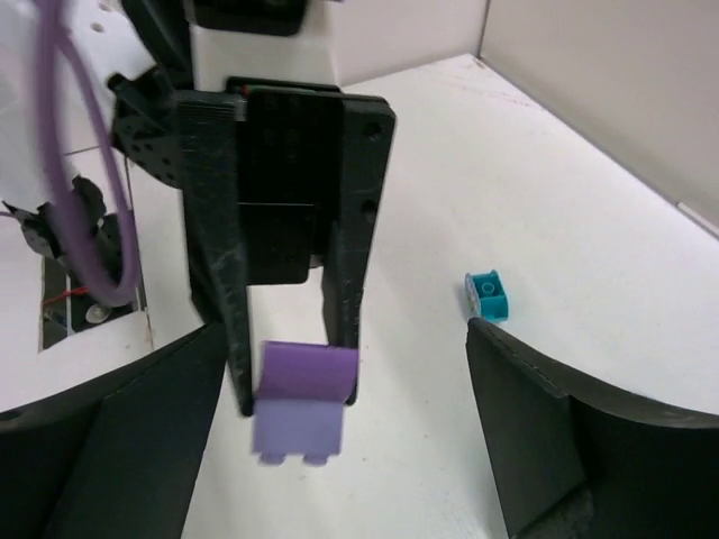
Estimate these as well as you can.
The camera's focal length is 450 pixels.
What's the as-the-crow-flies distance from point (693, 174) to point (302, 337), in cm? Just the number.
57.1

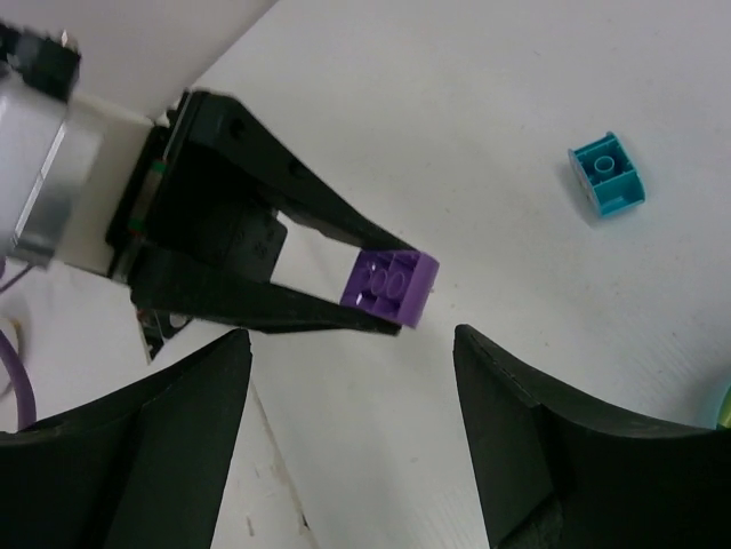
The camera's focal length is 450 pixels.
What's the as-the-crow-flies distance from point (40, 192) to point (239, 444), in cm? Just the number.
38.0

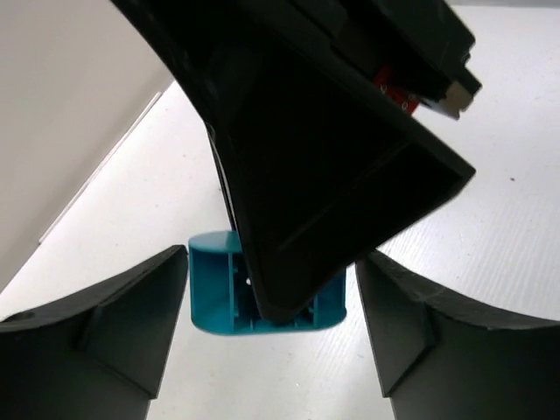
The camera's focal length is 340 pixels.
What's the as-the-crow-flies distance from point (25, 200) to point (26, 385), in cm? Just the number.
58.8

